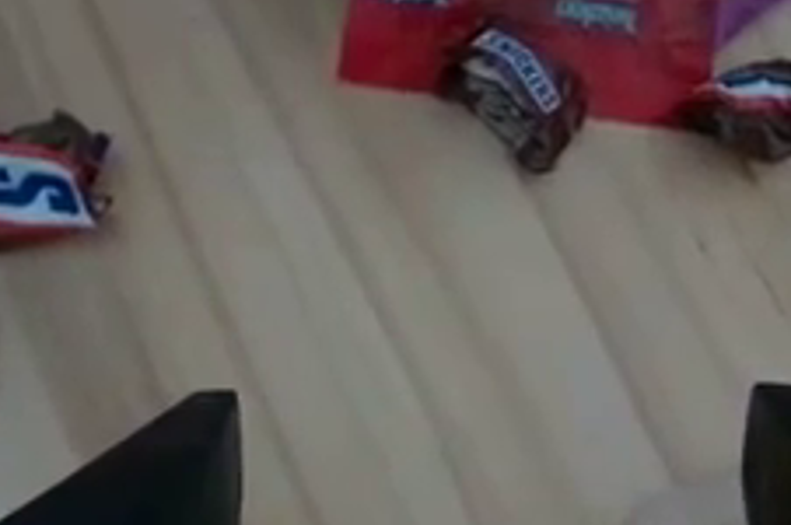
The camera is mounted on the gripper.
Tell me how far into the scene the small brown candy at [509, 82] sits, measured from the camera. approximately 31.8 centimeters
Can you estimate how wide the small brown candy at [509, 82] actually is? approximately 2.3 centimeters
So how long's the small brown candy at [509, 82]? approximately 4.0 centimeters
